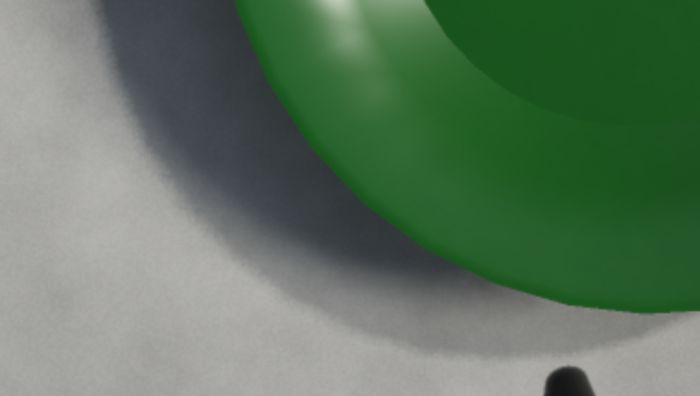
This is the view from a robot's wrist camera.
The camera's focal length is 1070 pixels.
Tell me the distance from the viewpoint to the plate @ [643, 6]. I need it in m.
Answer: approximately 0.262m
Tell me the distance from the viewpoint to point [249, 295]. I need it in m.
Answer: approximately 0.262m
Tell me the distance from the viewpoint to point [518, 312]. I need it in m.
Answer: approximately 0.267m
